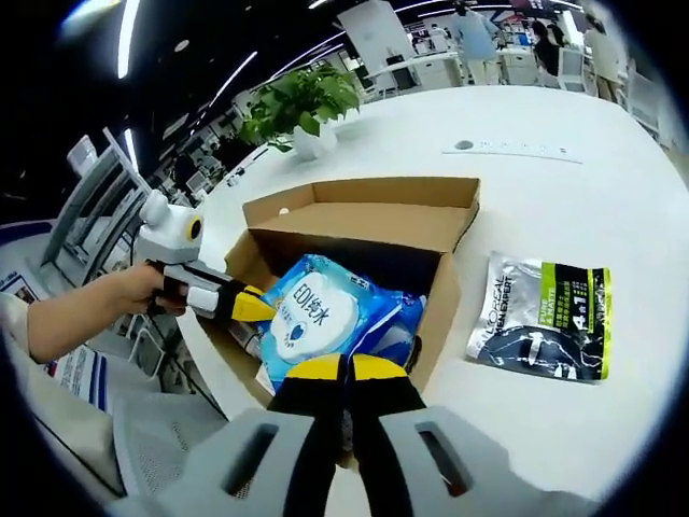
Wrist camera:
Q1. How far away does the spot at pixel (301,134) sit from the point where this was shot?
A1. 58.6 cm

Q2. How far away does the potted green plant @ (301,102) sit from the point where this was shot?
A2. 50.0 cm

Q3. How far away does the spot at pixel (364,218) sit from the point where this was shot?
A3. 26.4 cm

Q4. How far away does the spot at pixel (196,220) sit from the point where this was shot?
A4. 21.3 cm

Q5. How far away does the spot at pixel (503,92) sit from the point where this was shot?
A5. 48.1 cm

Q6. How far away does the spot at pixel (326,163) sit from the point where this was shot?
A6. 59.8 cm

